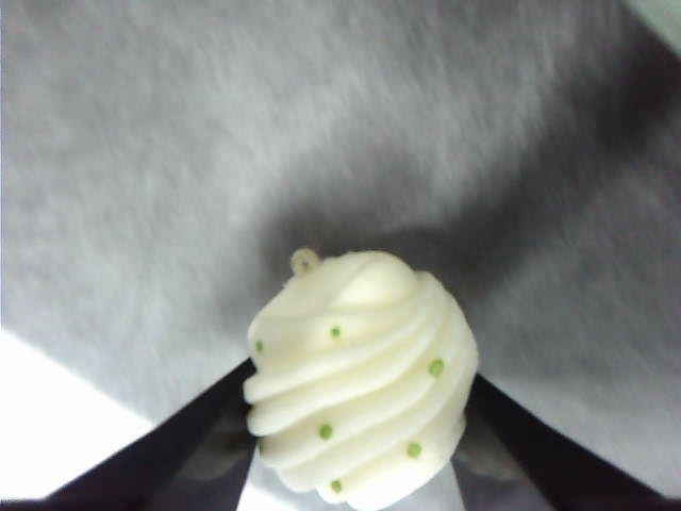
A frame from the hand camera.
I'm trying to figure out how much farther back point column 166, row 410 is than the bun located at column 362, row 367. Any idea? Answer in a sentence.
The difference in camera distance, point column 166, row 410 minus the bun located at column 362, row 367, is 1.8 in.
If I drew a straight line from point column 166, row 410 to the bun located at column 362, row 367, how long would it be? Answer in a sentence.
Measured point to point, point column 166, row 410 and the bun located at column 362, row 367 are 2.9 in apart.
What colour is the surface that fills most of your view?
The surface is grey.
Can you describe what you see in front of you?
I see a cream-coloured, swirled object with green dots between the dark fingers of my gripper, with a small loop at its top. Behind it is a blurry grey surface with a dark shadow across it. There is a bright white area at the lower left and a bit of pale green in the upper right corner.
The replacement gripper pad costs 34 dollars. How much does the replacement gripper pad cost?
34 dollars
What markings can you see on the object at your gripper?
It has small green dots scattered over its swirled ridges.
